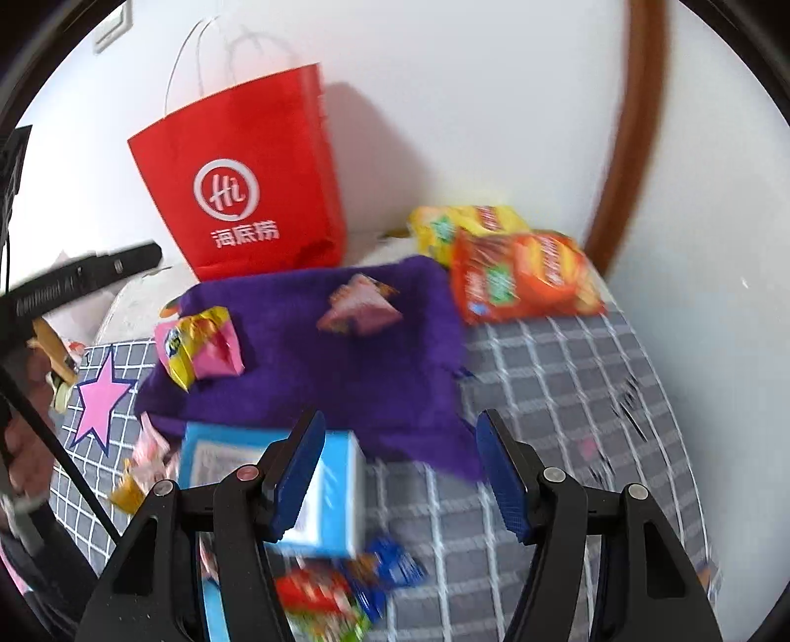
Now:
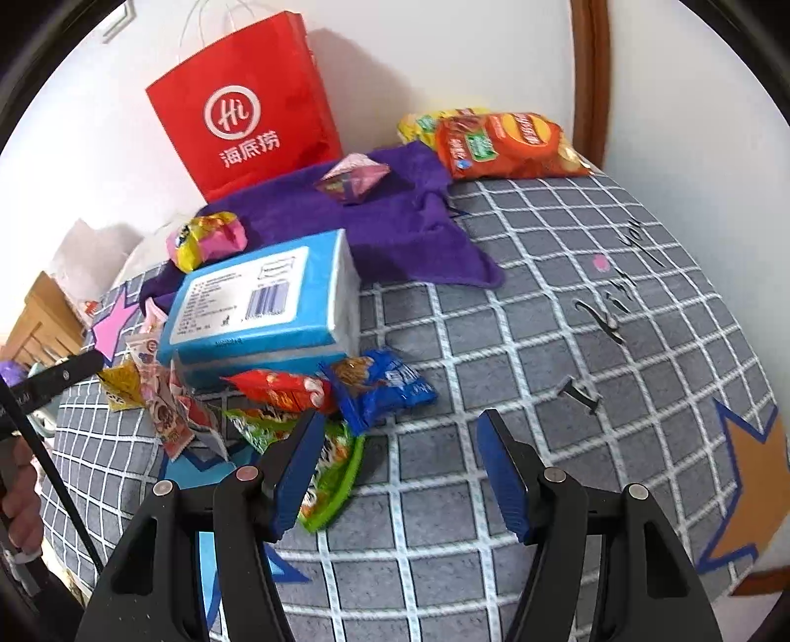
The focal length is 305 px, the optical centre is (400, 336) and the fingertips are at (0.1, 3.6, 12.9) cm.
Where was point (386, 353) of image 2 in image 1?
[390, 548]
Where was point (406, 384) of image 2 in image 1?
[403, 573]
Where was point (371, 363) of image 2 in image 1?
[378, 561]
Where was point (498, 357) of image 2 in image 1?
[479, 551]
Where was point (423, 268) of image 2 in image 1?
[425, 457]
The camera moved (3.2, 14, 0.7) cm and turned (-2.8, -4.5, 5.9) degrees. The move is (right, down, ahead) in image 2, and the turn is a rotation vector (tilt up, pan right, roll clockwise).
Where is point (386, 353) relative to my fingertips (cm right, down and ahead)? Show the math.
In image 1: (390, 548)
Lens distortion: too large to triangulate
Depth ≈ 19.0 cm
Right of the camera = (x - centre x) · depth / focal length = (386 - 400) · 19.0 / 305 = -0.9 cm
Down from the camera = (y - centre y) · depth / focal length = (353 - 336) · 19.0 / 305 = 1.1 cm
Offset = (right, down, depth) - fingertips = (-0.9, 1.1, 19.0) - (0.1, 3.6, 12.9) = (-1.0, -2.5, 6.1) cm
Between the fingers? no
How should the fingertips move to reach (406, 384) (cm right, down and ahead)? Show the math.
In image 1: (403, 573)
Lens distortion: too large to triangulate
Depth ≈ 17.5 cm
Right of the camera = (x - centre x) · depth / focal length = (406 - 400) · 17.5 / 305 = 0.3 cm
Down from the camera = (y - centre y) · depth / focal length = (384 - 336) · 17.5 / 305 = 2.8 cm
Offset = (right, down, depth) - fingertips = (0.3, 2.8, 17.5) - (0.1, 3.6, 12.9) = (0.2, -0.8, 4.6) cm
Between the fingers? no
